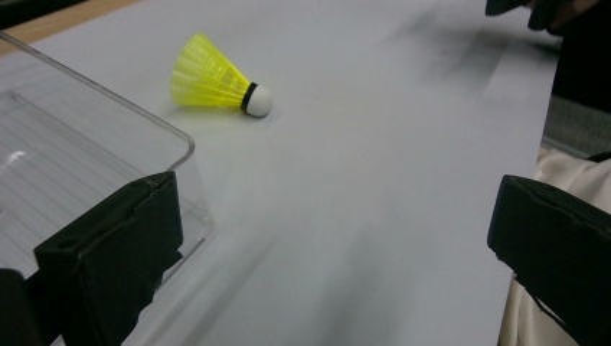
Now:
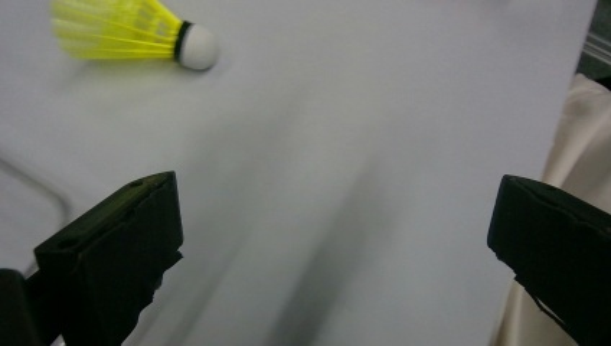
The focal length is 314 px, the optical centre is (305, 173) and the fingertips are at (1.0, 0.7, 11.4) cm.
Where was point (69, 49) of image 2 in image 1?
[174, 93]
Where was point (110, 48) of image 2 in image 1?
[203, 94]
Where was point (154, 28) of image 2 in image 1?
[233, 83]
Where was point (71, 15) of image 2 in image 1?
[184, 69]
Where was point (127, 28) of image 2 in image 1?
[217, 81]
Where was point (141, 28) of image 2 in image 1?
[226, 82]
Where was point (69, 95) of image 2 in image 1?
[163, 126]
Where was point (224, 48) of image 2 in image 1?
[275, 106]
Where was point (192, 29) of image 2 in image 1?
[256, 87]
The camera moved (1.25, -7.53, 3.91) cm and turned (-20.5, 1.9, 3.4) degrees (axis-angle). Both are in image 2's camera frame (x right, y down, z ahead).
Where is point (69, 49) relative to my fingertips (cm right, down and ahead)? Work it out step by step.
Same point in image 1: (174, 93)
Lens distortion: small
With the camera's turn undone = (174, 93) rotated by (20.5, -1.9, -3.4) degrees = (128, -37)
Disparity in y = -37 − 49 = -86 px
Pixels from centre = -37 − 173 = -210 px
Depth = (focal length × move down − pixels from centre × move ahead) / disparity = (314 × (-7.53) − (-210) × 3.91) / (-86) = (-2364.42 − (-821.1)) / (-86) = -1543.32 / (-86) = 17.9 cm
Right of the camera = (x − centre x) × depth / focal length = (69 − 305) × 17.9 / 314 = -13.5 cm
Down from the camera = (y − centre y) × depth / focal length = (49 − 173) × 17.9 / 314 = -7.1 cm
Offset = (right, down, depth) − fingertips = (-13.5, -7.1, 17.9) − (1.0, 0.7, 11.4) = (-14.5, -7.8, 6.5) cm
Between the fingers? no
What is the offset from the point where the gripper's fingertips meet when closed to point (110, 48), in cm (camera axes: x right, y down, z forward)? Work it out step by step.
Same point in image 1: (203, 94)
Lens distortion: small
With the camera's turn undone = (203, 94) rotated by (20.5, -1.9, -3.4) degrees = (163, -37)
Disparity in y = -37 − 48 = -85 px
Pixels from centre = -37 − 173 = -210 px
Depth = (focal length × move down − pixels from centre × move ahead) / disparity = (314 × (-7.53) − (-210) × 3.91) / (-85) = (-2364.42 − (-821.1)) / (-85) = -1543.32 / (-85) = 18.2 cm
Right of the camera ≈ -11.5 cm
Down from the camera ≈ -7.3 cm
Offset = (right, down, depth) − fingertips = (-11.5, -7.3, 18.2) − (1.0, 0.7, 11.4) = (-12.5, -8.0, 6.8) cm
Between the fingers? no
